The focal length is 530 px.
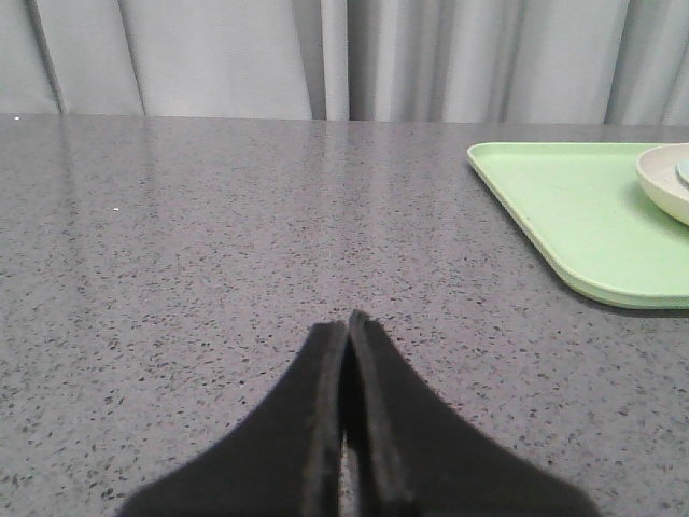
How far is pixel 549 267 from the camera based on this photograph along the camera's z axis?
0.31 metres

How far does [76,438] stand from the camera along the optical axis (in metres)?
0.19

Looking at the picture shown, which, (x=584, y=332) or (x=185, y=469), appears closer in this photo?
(x=185, y=469)

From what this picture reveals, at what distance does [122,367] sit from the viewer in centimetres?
22.4

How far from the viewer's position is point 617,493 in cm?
17.4

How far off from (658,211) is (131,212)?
1.226 ft

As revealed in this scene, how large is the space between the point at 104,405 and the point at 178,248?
0.13m

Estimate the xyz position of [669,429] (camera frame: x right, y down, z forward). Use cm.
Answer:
(12.1, 7.3, 19.9)

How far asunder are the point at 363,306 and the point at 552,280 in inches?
4.35

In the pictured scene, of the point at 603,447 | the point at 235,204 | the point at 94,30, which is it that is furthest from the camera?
the point at 94,30

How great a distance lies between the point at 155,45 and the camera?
23.11 inches

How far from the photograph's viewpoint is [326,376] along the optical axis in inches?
3.62

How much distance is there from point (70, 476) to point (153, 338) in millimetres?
74

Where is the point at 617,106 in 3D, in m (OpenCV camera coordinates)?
(0.328, -0.155, 0.643)

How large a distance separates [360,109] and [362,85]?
0.092 feet

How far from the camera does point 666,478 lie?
17.9 centimetres

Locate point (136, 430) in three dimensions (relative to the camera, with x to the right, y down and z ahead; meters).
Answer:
(-0.076, 0.071, 0.194)

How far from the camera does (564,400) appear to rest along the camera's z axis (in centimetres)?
21.2

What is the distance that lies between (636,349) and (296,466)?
0.23m

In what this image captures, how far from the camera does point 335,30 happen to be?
0.58m

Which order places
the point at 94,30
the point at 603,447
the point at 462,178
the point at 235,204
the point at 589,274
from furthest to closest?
the point at 94,30 > the point at 462,178 > the point at 235,204 > the point at 589,274 > the point at 603,447

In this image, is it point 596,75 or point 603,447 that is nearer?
point 603,447

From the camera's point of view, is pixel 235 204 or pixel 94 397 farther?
pixel 235 204
